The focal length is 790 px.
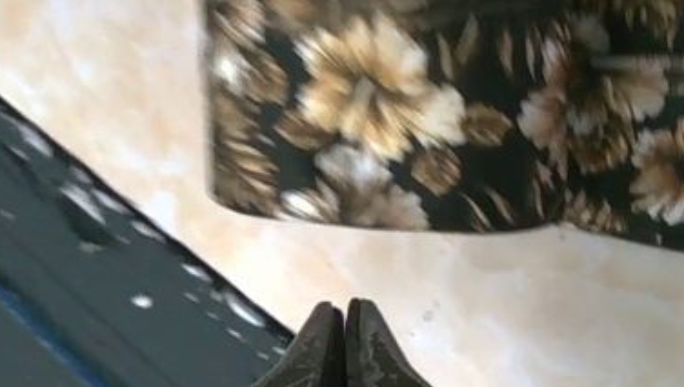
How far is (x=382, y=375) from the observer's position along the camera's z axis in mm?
102

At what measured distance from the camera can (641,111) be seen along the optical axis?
0.145 m

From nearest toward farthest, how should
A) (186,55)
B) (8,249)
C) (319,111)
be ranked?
1. (319,111)
2. (186,55)
3. (8,249)

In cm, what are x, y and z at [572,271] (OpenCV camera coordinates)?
(5.0, 1.7, 17.0)

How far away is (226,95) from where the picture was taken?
5.97 inches

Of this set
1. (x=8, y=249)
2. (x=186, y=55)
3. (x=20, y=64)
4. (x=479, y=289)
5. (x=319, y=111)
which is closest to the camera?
(x=319, y=111)

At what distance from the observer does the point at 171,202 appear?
23.0 cm

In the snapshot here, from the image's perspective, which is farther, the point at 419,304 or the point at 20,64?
the point at 20,64

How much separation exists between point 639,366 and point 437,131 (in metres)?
0.075

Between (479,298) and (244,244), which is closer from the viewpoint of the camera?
(479,298)

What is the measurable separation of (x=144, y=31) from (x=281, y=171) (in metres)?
0.094

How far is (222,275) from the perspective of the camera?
0.742 feet

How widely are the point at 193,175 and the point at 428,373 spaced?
0.085 meters

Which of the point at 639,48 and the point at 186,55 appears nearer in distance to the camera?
the point at 639,48

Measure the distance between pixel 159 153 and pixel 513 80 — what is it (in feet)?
0.413

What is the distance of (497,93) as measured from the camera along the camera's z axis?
0.436 ft

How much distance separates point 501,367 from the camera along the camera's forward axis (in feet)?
0.605

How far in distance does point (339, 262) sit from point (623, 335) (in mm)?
72

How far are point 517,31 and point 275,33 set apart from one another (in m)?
0.042

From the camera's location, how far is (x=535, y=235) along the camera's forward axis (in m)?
0.173

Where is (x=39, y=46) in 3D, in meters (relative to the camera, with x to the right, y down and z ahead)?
(-0.093, -0.045, 0.246)

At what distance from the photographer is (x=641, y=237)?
0.152 metres

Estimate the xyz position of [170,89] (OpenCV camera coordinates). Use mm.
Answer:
(-48, -29, 221)
